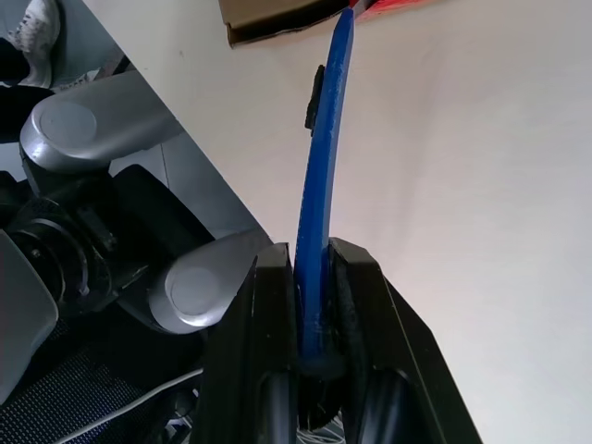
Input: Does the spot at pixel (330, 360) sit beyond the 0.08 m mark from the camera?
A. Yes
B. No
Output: B. No
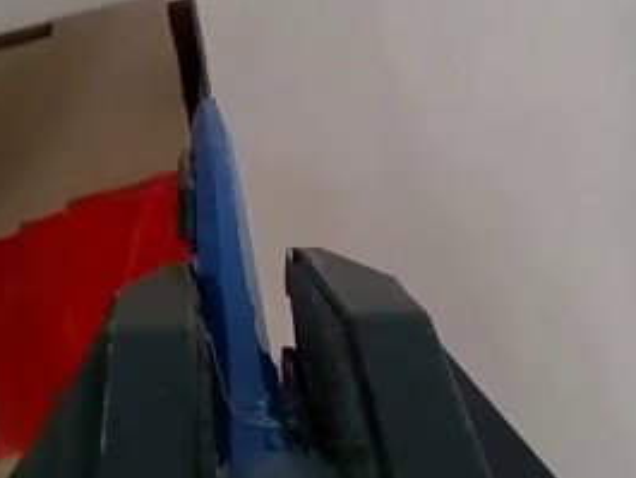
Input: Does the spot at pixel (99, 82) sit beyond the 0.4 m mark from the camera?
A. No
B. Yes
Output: A. No
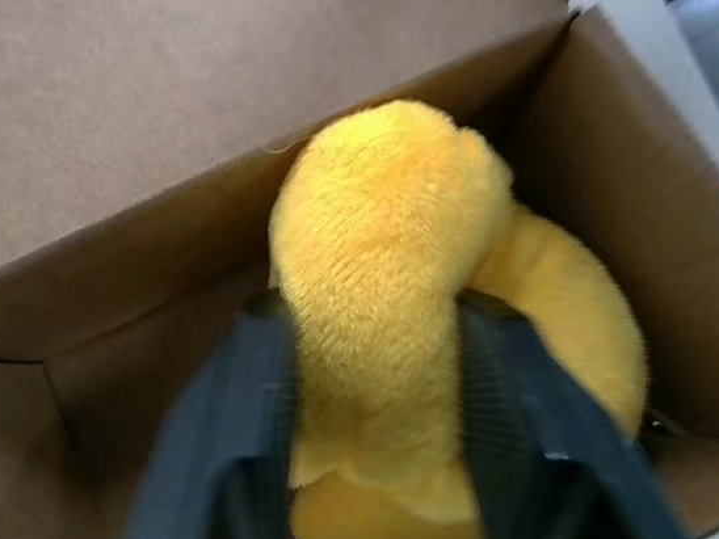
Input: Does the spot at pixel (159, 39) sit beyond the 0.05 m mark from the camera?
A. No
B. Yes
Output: B. Yes
